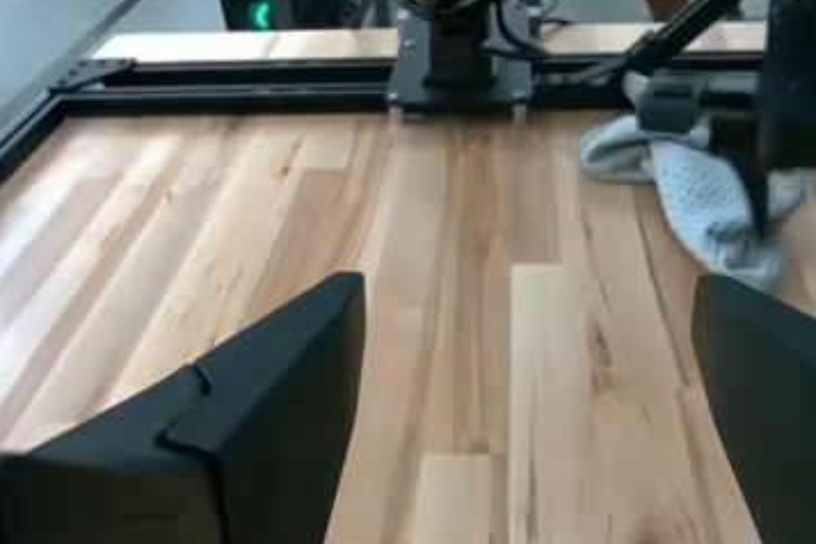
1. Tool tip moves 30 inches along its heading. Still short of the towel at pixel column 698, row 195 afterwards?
no
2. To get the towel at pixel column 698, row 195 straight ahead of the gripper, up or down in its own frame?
down
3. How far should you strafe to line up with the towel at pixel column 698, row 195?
5.4 inches to the right
